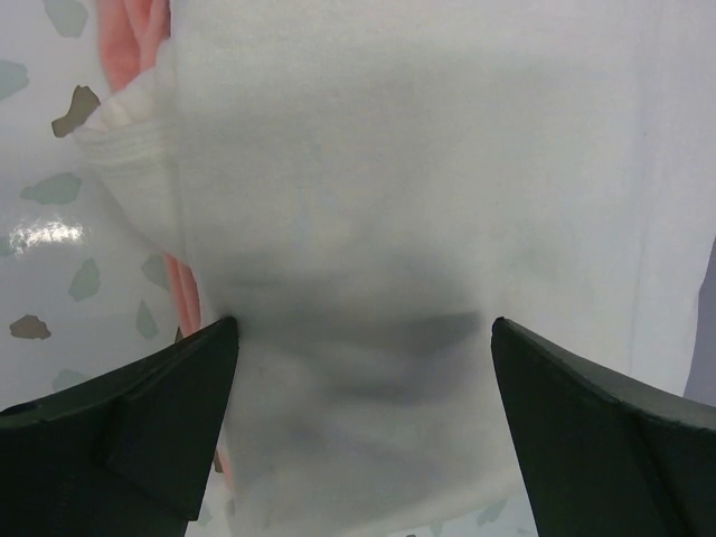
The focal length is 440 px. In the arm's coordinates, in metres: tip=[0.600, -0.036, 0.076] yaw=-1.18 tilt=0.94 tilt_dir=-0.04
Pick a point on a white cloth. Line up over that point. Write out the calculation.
White cloth: at (378, 178)
Going straight down, the gripper lands at: (357, 326)
Error right in the picture ≈ 0.004 m
Error up in the picture ≈ 0.050 m
Picture right, in the arm's axes = (cos(yaw), sin(yaw)) = (cos(-1.18), sin(-1.18)) = (0.381, -0.925)
Picture up, in the arm's axes = (-sin(yaw), cos(yaw)) = (0.925, 0.381)
Move = error right * picture right + error up * picture up = 0.004 * (0.381, -0.925) + 0.050 * (0.925, 0.381) = (0.048, 0.015) m
Target = tip + move = (0.600, -0.036) + (0.048, 0.015) = (0.648, -0.021) m
Distance to move = sqrt(0.048^2 + 0.015^2) = 0.050 m
Already lined up (within 0.02 m)? 0.050 >= 0.02, so no
